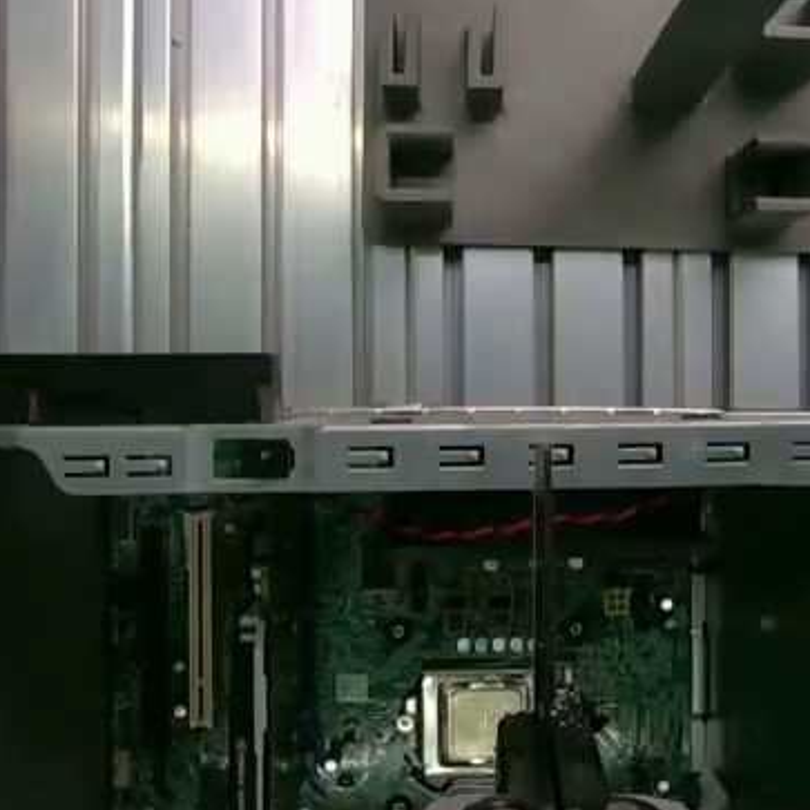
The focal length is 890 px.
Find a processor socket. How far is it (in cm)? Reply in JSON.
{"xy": [465, 701], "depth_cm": 36.8}
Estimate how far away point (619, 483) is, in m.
0.218
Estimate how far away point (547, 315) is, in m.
0.390
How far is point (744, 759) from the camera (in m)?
0.337
